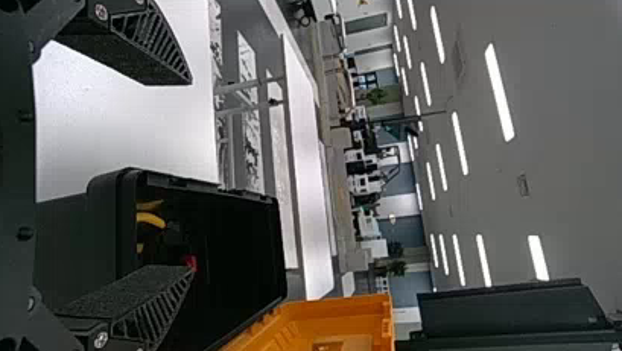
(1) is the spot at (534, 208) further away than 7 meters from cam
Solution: nope
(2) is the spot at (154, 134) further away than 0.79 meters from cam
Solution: nope
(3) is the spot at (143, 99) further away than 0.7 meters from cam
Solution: nope
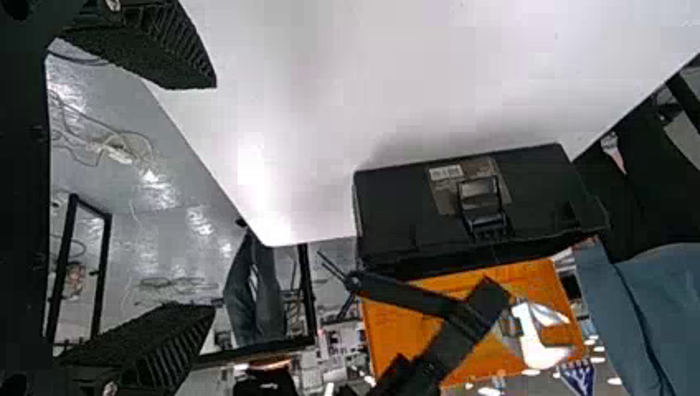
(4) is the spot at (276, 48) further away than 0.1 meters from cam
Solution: yep
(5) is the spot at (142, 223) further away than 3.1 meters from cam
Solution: nope
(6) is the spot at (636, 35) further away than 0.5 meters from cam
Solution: nope
